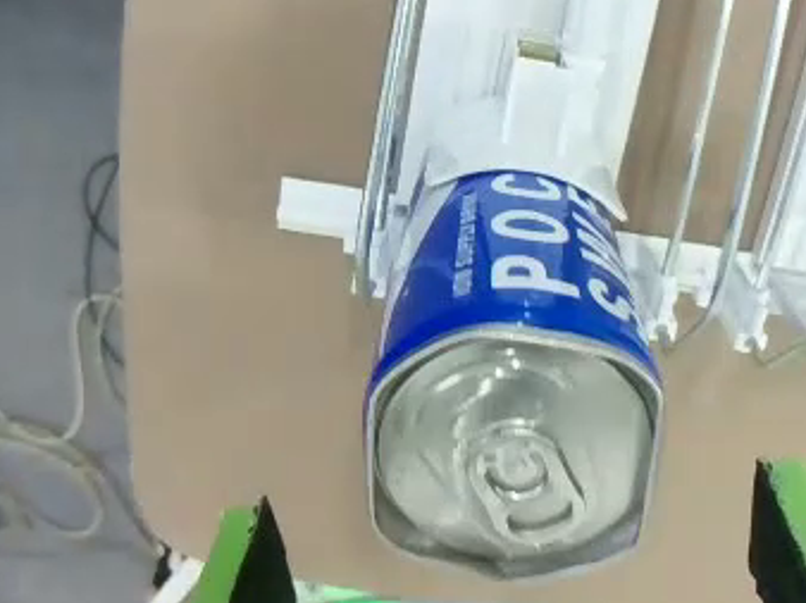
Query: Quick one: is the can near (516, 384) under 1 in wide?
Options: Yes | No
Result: No
